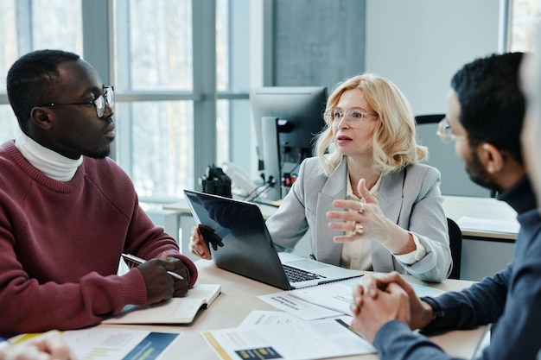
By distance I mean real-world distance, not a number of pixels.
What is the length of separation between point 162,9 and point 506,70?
342 centimetres

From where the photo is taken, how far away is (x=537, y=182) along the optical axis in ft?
1.29

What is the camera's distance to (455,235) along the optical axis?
6.89 feet

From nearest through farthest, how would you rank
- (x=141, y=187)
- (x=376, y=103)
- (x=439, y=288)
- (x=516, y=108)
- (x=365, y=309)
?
(x=516, y=108), (x=365, y=309), (x=439, y=288), (x=376, y=103), (x=141, y=187)

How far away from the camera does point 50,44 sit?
10.3 ft

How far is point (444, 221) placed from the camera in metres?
1.90

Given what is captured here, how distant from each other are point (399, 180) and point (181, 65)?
2602mm

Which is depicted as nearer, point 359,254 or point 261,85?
point 359,254

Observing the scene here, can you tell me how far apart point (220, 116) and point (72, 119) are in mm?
3022

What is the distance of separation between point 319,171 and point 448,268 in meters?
0.54

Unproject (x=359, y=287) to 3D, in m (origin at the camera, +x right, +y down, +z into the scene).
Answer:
(0.19, 0.23, 1.31)

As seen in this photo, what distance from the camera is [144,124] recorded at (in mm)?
4082

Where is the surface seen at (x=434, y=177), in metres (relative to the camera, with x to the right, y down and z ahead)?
(0.51, -0.01, 1.95)

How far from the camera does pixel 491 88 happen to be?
103cm

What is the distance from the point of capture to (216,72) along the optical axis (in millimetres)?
3922

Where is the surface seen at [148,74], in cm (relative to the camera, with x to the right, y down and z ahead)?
(-81, -70, 409)

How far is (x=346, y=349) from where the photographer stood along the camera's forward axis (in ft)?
4.11

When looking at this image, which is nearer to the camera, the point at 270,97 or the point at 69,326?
the point at 69,326

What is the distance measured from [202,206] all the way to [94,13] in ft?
4.88

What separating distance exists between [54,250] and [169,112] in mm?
2735

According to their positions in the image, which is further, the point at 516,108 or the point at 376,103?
the point at 376,103

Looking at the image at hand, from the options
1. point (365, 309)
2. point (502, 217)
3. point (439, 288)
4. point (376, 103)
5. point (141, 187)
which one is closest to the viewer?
point (365, 309)

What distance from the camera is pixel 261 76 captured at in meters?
4.84
